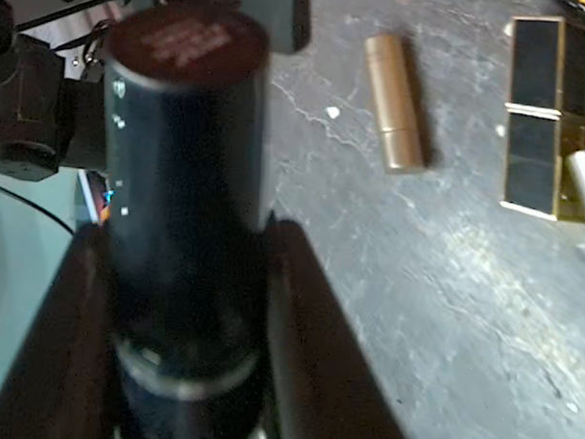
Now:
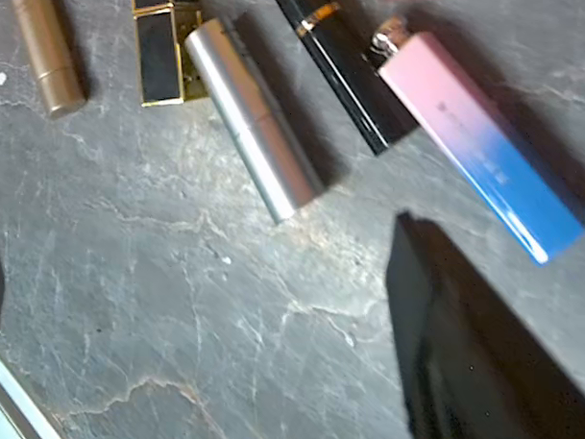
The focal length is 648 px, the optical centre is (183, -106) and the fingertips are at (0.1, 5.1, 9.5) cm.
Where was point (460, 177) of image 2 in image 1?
out of view
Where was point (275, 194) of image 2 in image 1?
out of view
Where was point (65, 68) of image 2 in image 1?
[410, 130]
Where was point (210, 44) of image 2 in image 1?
out of view
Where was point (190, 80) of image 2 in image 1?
[566, 199]
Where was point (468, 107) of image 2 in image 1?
out of view
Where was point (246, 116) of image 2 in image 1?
out of view
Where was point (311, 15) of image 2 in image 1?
out of view
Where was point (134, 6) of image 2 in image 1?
[509, 98]
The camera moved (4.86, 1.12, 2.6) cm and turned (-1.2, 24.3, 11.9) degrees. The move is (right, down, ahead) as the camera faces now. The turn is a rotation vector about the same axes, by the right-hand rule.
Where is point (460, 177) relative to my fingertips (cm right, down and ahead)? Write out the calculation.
In image 1: out of view, so can't triangulate
Depth: about 22.7 cm
Right of the camera: about 9.7 cm
Down from the camera: about 9.3 cm
From the fingertips = (right, down, depth) - fingertips = (9.7, 9.3, 22.7) - (0.1, 5.1, 9.5) = (9.6, 4.2, 13.2) cm
Between the fingers? no
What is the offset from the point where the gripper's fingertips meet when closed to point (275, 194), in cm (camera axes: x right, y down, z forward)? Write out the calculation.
In image 1: out of view, so can't triangulate
Depth: about 24.1 cm
Right of the camera: about 3.4 cm
Down from the camera: about 10.4 cm
From the fingertips = (right, down, depth) - fingertips = (3.4, 10.4, 24.1) - (0.1, 5.1, 9.5) = (3.3, 5.3, 14.6) cm
Between the fingers? no
